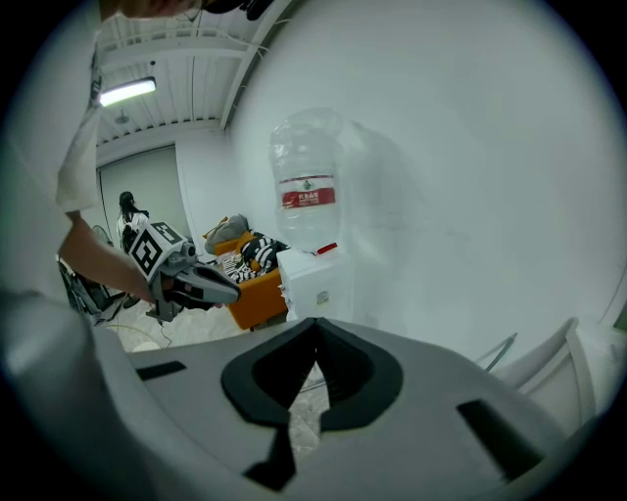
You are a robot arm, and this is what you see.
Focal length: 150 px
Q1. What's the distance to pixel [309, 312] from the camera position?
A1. Approx. 58.5 cm

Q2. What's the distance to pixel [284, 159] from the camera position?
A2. Approx. 47.3 cm

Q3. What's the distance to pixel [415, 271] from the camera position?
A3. Approx. 51.8 cm

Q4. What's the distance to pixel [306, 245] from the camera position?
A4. Approx. 59.5 cm

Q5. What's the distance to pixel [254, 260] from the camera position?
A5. Approx. 138.3 cm

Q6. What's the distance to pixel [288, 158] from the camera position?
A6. Approx. 46.5 cm

